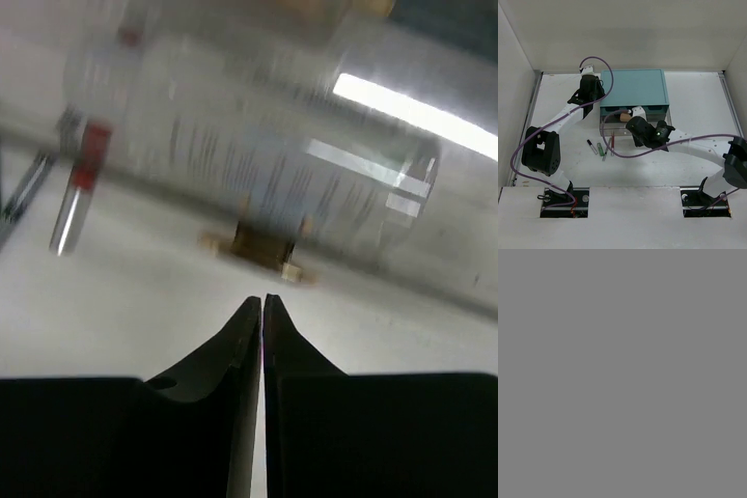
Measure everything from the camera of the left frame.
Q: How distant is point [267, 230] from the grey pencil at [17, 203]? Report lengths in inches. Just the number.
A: 5.9
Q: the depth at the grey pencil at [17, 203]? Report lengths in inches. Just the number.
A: 9.9
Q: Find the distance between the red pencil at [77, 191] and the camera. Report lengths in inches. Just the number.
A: 9.9
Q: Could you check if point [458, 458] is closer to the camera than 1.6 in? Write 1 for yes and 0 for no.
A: 1
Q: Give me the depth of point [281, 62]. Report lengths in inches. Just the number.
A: 9.2
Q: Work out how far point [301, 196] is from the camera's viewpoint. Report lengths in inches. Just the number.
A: 9.6
